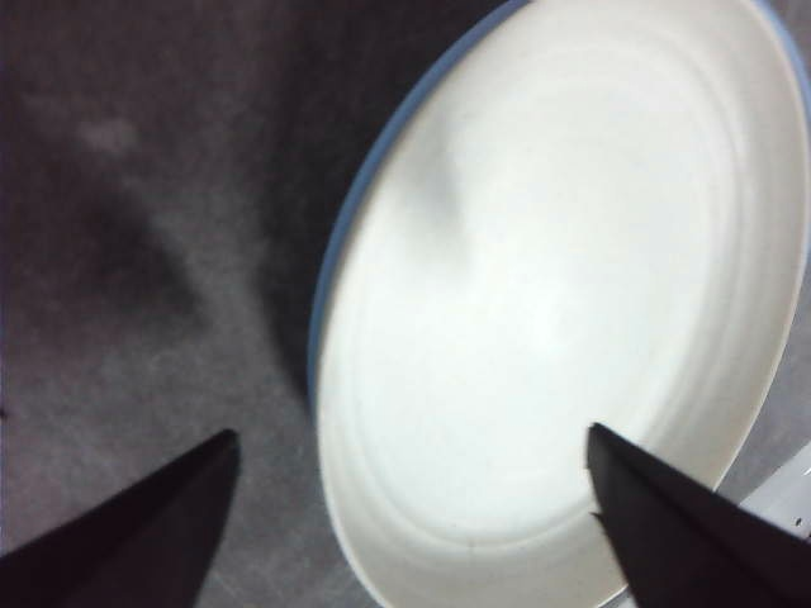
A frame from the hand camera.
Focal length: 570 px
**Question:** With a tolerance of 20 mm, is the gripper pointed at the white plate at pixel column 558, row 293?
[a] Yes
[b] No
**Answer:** b

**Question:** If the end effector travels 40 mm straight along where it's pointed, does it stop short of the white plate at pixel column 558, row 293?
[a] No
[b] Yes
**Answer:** b

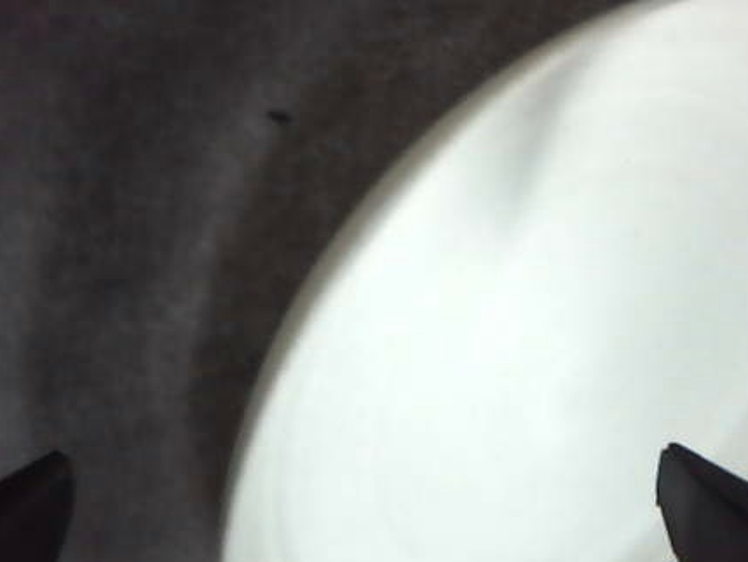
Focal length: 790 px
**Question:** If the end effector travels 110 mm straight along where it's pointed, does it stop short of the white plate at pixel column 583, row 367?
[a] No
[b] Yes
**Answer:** a

